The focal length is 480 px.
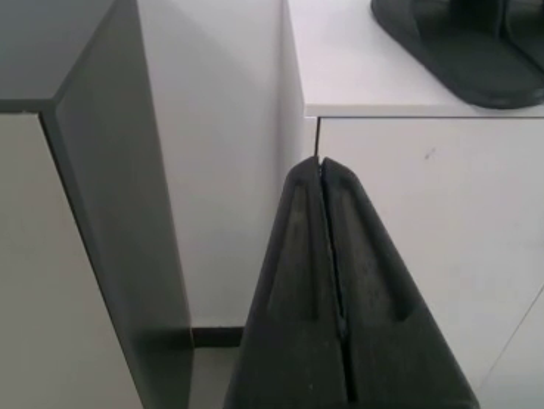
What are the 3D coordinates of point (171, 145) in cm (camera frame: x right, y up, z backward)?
(-15.5, 9.1, -74.8)

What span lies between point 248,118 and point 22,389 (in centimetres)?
47.7

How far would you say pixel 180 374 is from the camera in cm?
93.5

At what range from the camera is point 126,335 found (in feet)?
1.869

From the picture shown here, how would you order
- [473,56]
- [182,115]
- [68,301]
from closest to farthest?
[473,56] < [68,301] < [182,115]

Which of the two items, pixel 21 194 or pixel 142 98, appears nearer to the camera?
pixel 21 194

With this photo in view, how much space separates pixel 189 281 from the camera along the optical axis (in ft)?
3.184

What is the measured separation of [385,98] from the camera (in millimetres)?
373

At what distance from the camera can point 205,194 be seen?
0.816 m

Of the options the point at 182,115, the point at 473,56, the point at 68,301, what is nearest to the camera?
the point at 473,56

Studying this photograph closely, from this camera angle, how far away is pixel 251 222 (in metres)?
0.863

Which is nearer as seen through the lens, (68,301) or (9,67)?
(9,67)

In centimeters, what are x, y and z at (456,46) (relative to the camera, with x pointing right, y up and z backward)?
(15.3, 13.1, -39.4)

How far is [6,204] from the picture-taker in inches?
16.44

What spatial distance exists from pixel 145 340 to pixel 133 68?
35.2 centimetres

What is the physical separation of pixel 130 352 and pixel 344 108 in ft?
1.343

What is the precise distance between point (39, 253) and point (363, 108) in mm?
329

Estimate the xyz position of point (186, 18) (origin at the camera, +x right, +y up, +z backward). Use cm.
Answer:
(-10.9, 23.7, -61.3)

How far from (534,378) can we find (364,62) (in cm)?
56.3

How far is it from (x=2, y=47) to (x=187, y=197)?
1.430ft

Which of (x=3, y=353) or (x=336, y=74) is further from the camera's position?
(x=3, y=353)

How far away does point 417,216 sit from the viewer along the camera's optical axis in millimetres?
450

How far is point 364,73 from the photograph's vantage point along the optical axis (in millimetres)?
394
